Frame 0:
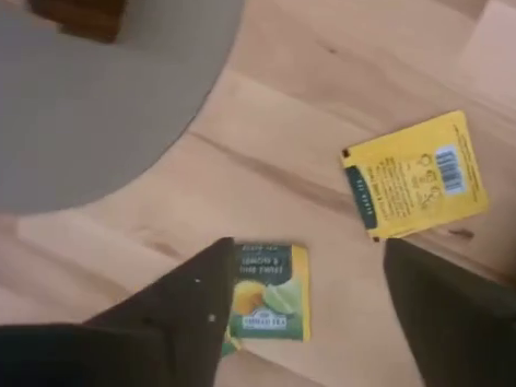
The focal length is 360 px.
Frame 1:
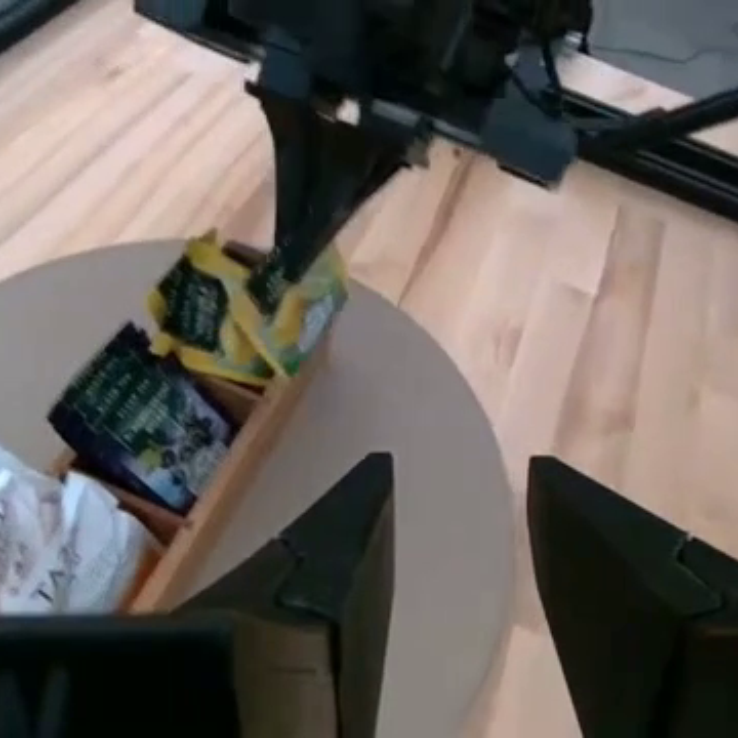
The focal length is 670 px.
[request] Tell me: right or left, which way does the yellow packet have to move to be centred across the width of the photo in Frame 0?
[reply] Left
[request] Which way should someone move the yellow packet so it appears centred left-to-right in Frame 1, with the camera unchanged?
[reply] Right
